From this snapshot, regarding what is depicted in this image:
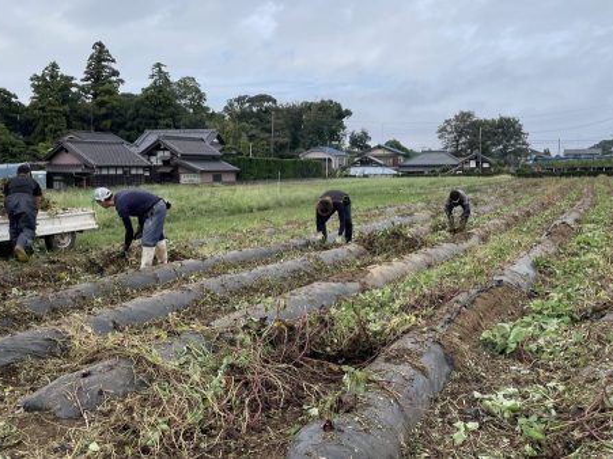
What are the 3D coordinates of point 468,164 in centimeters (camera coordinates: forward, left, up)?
(7468, -2017, 807)

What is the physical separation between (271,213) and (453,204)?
8.25 metres

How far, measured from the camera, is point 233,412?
12.4 feet

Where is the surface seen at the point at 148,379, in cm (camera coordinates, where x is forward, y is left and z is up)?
(416, 112, -107)

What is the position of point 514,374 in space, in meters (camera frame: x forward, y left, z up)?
(4.69, -1.62, -1.13)

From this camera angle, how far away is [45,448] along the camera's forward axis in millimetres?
3389

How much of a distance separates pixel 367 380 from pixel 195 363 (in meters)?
1.22

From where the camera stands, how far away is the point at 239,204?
2091cm

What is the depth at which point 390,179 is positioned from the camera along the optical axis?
4971 centimetres

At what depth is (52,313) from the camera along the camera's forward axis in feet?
20.7

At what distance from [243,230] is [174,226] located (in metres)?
2.47

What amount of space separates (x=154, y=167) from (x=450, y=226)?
1242 inches

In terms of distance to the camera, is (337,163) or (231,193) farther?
(337,163)

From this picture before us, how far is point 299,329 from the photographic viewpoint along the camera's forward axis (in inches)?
186

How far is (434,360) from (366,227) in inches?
377

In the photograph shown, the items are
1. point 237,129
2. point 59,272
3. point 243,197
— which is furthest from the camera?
point 237,129

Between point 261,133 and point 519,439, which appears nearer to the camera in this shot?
point 519,439

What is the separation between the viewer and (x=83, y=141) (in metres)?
36.7

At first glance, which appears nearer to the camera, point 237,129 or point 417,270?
point 417,270

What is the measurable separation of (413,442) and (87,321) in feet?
11.2

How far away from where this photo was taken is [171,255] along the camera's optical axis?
908cm

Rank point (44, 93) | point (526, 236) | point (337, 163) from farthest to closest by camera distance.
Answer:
1. point (337, 163)
2. point (44, 93)
3. point (526, 236)

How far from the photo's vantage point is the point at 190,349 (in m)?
4.48
